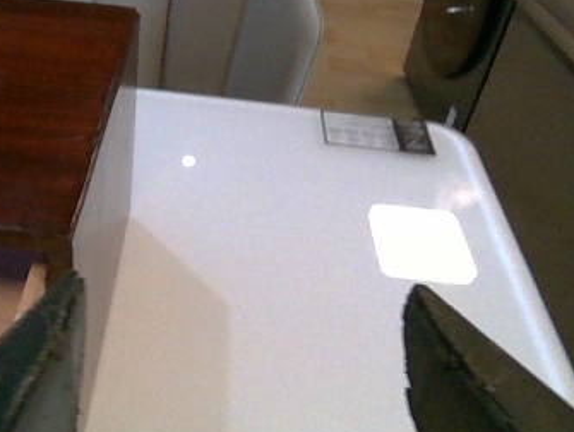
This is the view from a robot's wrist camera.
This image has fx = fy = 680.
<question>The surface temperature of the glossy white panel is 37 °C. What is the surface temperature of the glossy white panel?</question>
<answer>The surface temperature of the glossy white panel is 37 °C.</answer>
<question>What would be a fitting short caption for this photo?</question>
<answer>Glossy white surface beside dark wood</answer>
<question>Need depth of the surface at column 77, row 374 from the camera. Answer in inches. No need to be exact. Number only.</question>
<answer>4</answer>
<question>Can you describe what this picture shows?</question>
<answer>A gripper's two dark fingers reach over a shiny white surface with a bright white rounded patch and a grey-and-black label at its far edge, next to a reddish-brown wooden piece.</answer>
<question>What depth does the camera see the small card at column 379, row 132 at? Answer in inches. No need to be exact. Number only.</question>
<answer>33</answer>
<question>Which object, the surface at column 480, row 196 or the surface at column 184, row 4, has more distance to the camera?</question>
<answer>surface at column 184, row 4</answer>
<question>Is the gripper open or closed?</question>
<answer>The gripper is open.</answer>
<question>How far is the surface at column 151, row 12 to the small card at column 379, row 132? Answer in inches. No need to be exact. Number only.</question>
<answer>20</answer>
